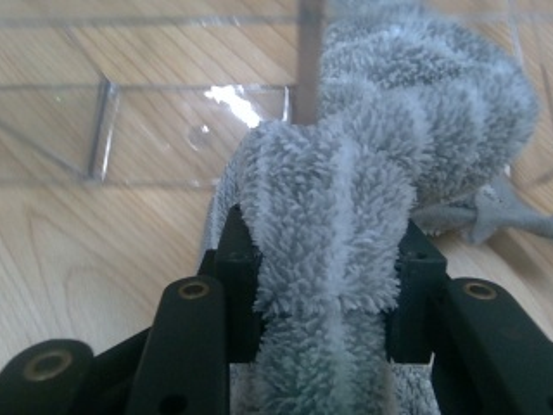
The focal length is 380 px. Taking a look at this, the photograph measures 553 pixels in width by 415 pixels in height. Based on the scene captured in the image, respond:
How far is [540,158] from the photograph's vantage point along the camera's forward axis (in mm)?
137

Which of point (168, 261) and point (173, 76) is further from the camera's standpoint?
point (173, 76)

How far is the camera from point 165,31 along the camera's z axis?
16.2 centimetres

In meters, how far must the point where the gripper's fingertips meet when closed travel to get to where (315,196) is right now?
0.04

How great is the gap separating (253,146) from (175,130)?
0.07m

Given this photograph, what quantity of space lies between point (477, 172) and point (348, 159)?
1.30 inches

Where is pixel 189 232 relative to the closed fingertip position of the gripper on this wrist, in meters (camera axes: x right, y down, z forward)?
(-0.041, 0.003, 0.023)

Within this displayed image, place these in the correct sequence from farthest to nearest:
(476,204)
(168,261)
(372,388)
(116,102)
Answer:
1. (116,102)
2. (168,261)
3. (476,204)
4. (372,388)

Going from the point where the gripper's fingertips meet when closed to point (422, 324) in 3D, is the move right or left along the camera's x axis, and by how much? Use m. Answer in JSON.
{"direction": "right", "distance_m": 0.020}

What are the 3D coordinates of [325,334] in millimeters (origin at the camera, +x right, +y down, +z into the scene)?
(9, 24, 72)

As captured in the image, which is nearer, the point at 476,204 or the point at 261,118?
the point at 476,204

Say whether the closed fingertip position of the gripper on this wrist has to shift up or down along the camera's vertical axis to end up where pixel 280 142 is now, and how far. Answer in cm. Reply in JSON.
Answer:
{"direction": "up", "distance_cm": 2.1}

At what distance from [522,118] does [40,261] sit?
6.11 inches

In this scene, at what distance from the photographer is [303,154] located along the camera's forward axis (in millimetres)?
80

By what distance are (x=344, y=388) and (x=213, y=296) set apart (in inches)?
1.20

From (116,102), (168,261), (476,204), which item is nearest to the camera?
(476,204)

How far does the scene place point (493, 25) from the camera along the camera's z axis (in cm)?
15.5

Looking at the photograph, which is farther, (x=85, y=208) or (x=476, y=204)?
(x=85, y=208)

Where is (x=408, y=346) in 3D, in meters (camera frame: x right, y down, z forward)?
(0.027, 0.028, 0.075)

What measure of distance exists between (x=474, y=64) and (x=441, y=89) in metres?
0.01

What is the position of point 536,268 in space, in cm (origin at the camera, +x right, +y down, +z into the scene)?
(8.8, 2.1, 12.5)

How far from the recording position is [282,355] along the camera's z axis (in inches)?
2.86

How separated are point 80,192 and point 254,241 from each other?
0.09 metres

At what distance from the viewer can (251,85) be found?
152 millimetres

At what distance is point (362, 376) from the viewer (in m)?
0.07

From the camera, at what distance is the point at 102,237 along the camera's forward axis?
5.35 inches

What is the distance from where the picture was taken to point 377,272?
0.245ft
